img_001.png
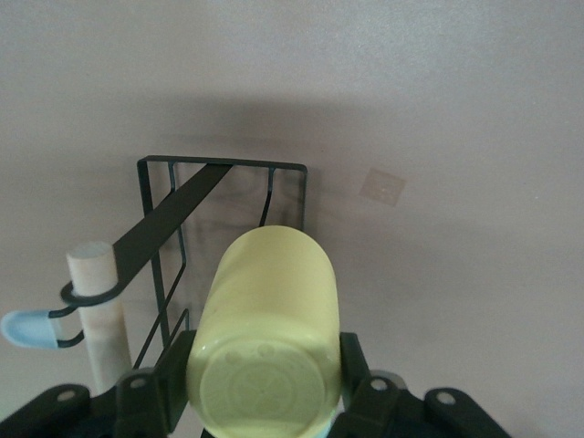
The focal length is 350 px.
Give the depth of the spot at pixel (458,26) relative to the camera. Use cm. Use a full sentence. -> The camera's distance to the spot at pixel (458,26) comes out to 22.7 cm.
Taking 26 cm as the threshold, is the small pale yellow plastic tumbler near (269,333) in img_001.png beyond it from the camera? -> no
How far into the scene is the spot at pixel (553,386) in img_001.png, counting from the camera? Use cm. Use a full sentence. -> In camera coordinates, the spot at pixel (553,386) in img_001.png has a depth of 33.7 cm.
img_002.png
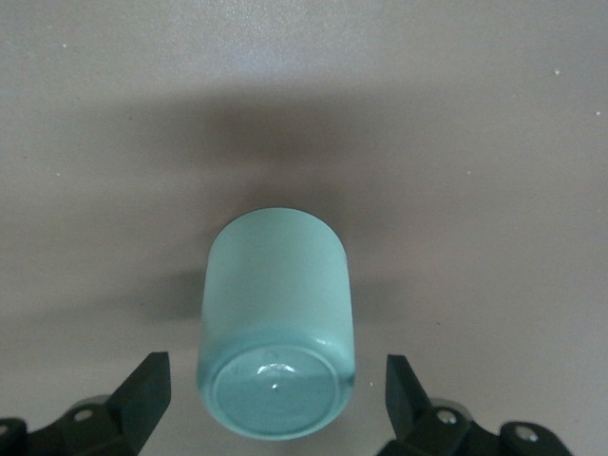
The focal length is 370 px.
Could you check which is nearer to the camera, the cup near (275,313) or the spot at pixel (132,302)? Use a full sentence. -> In the comparison between the cup near (275,313) and the spot at pixel (132,302), the closer to the camera is the cup near (275,313).
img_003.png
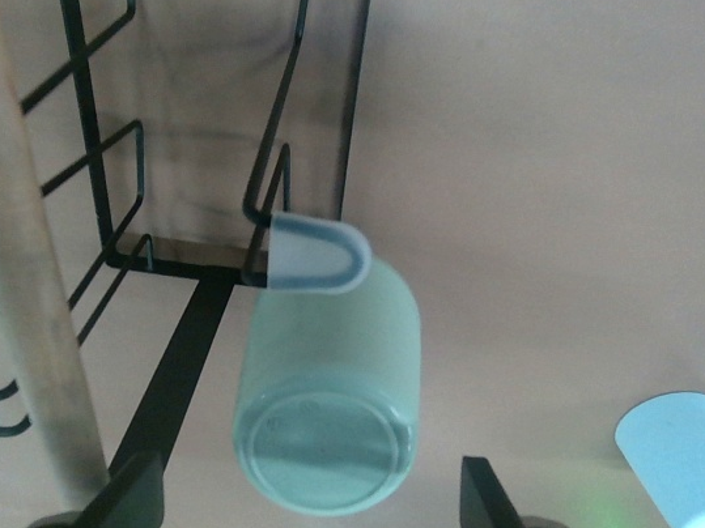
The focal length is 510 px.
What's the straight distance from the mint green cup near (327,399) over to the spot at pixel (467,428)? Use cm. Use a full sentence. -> From the mint green cup near (327,399) to the spot at pixel (467,428) it is 24.2 cm.
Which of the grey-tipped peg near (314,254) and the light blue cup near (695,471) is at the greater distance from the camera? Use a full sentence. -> Measured from the camera, the farther of the grey-tipped peg near (314,254) and the light blue cup near (695,471) is the light blue cup.
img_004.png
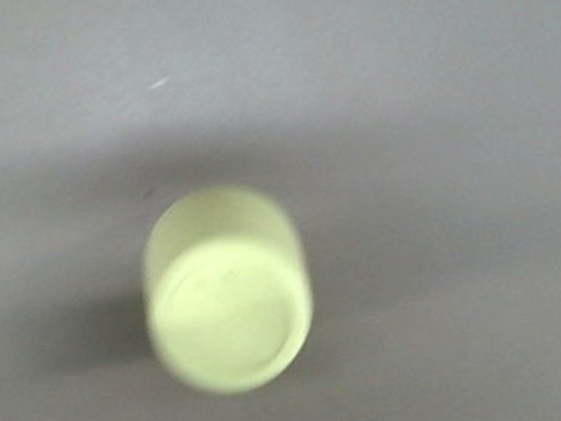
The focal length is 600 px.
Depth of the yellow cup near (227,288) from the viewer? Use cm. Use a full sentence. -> The yellow cup near (227,288) sits 20.4 cm from the camera.
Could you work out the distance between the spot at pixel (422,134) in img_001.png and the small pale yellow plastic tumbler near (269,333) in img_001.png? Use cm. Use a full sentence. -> Measured in 3D, the distance from the spot at pixel (422,134) in img_001.png to the small pale yellow plastic tumbler near (269,333) in img_001.png is 19.9 cm.
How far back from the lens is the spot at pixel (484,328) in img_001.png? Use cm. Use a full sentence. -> The spot at pixel (484,328) in img_001.png sits 31.8 cm from the camera.
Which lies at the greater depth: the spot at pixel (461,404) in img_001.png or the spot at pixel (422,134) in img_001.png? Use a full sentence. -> Of the spot at pixel (461,404) in img_001.png and the spot at pixel (422,134) in img_001.png, the one with the larger depth is the spot at pixel (422,134) in img_001.png.
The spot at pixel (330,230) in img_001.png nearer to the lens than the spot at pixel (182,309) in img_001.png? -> yes
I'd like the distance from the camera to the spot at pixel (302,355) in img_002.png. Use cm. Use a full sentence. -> The camera depth at the spot at pixel (302,355) in img_002.png is 11.9 cm.
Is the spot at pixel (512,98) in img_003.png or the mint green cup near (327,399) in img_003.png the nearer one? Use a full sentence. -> Depth-wise, of the spot at pixel (512,98) in img_003.png and the mint green cup near (327,399) in img_003.png, the nearer is the mint green cup near (327,399) in img_003.png.
